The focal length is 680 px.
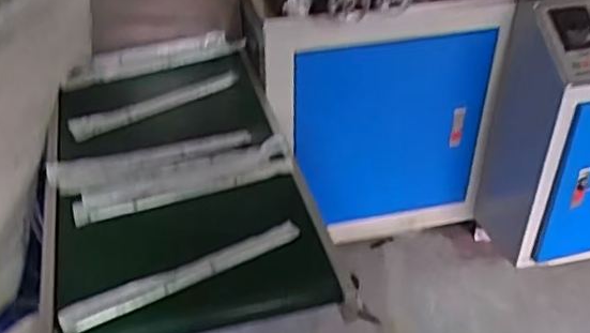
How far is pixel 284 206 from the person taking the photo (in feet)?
3.09

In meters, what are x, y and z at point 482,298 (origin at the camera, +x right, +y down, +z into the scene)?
(0.379, 0.266, 1.373)

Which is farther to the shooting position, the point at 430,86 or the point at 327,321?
the point at 430,86

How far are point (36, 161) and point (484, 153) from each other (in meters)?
0.81

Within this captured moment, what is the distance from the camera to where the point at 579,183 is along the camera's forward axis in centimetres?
115.6

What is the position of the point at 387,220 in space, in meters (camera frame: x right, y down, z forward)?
(0.182, 0.106, 1.348)

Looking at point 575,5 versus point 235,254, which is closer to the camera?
point 235,254

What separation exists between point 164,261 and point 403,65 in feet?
1.72

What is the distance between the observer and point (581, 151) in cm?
111.6

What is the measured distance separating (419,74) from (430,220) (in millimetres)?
347

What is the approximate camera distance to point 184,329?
0.76 metres

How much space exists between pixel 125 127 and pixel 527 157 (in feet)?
2.54

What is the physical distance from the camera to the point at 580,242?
4.066 ft

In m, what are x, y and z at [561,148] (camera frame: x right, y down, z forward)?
(0.430, -0.029, 1.105)

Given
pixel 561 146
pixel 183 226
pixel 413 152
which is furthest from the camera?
pixel 413 152

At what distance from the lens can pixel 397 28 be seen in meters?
1.09

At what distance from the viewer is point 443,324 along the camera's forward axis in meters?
1.32

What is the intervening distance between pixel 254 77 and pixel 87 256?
453 millimetres

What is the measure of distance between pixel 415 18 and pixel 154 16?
44.6 centimetres

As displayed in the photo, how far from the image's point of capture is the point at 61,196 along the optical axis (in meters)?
0.93

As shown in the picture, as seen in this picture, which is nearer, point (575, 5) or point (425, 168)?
point (575, 5)

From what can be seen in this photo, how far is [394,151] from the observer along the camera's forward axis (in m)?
1.27

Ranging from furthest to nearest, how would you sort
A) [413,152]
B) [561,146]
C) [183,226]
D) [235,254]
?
1. [413,152]
2. [561,146]
3. [183,226]
4. [235,254]
